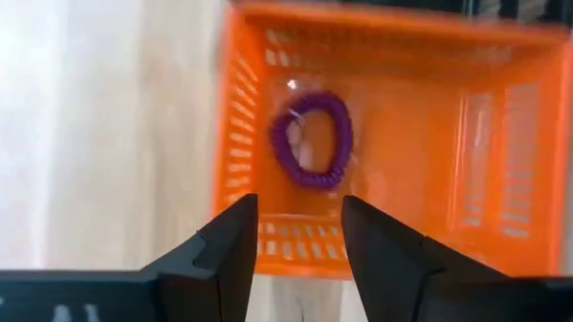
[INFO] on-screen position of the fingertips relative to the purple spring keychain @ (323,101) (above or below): Below.
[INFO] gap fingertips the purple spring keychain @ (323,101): 9.3 centimetres.
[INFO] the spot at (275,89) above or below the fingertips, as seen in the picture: Above.
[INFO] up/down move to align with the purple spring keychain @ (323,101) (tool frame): Up 2.4 centimetres.
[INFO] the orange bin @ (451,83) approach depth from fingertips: 9.9 centimetres.
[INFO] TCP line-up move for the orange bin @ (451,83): Right 9.7 centimetres and up 3.3 centimetres.
